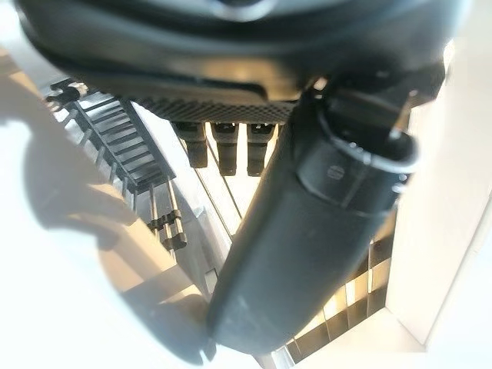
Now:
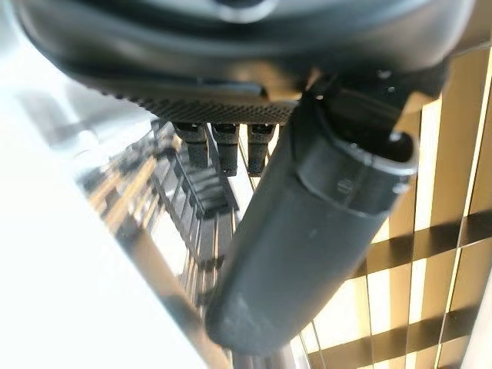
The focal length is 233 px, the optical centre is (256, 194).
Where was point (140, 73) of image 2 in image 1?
on the gripper
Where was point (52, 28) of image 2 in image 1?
on the gripper
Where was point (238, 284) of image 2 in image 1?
on the gripper
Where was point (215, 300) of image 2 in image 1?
on the gripper
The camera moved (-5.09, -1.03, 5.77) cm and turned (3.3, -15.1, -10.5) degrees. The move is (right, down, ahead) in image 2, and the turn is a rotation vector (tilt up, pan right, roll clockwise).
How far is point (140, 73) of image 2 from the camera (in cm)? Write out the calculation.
Match in image 1: it moves with the camera, so can't triangulate
Depth by eye ≈ 5.3 cm
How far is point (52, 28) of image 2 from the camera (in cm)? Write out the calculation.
Match in image 1: it moves with the camera, so can't triangulate
Depth by eye ≈ 4.4 cm
